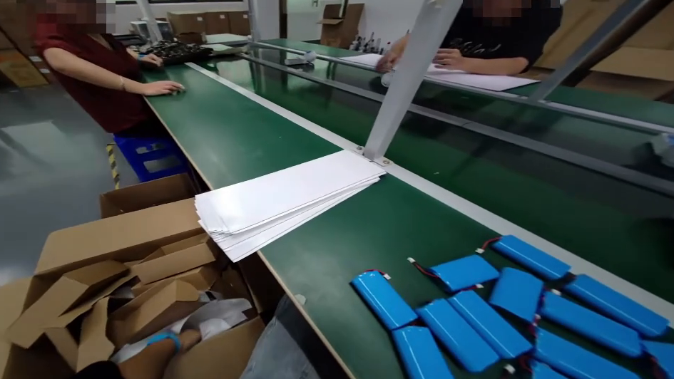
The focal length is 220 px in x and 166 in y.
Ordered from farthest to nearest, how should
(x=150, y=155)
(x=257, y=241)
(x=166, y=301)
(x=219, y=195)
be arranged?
(x=150, y=155) > (x=166, y=301) > (x=219, y=195) > (x=257, y=241)

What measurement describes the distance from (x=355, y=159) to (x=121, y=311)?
29.14 inches

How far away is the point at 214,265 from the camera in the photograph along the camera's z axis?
590 mm

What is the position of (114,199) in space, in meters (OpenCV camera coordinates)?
(-0.895, 0.049, 0.712)

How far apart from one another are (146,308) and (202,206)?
0.43 metres

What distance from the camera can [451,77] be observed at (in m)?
1.04

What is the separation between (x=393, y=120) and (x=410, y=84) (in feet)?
0.23

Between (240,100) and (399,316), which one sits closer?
(399,316)

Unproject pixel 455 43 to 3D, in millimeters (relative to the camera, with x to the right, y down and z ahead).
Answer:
(524, -890, 1216)

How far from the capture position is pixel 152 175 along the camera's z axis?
3.854ft

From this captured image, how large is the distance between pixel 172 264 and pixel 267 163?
527 mm

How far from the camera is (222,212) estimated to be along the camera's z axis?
308 millimetres

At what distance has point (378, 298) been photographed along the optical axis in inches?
10.00

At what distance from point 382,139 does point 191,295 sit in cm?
60.2

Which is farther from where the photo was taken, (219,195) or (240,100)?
(240,100)

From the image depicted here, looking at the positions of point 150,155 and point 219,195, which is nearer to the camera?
point 219,195

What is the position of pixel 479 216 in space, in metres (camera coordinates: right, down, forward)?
(0.204, 0.054, 0.389)

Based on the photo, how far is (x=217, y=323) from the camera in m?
0.49

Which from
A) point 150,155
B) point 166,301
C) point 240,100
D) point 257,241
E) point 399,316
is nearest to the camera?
point 399,316

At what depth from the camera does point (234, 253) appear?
274mm

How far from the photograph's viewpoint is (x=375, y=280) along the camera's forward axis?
27.0 centimetres

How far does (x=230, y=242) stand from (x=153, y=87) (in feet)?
2.74

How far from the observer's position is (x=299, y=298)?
0.814 feet
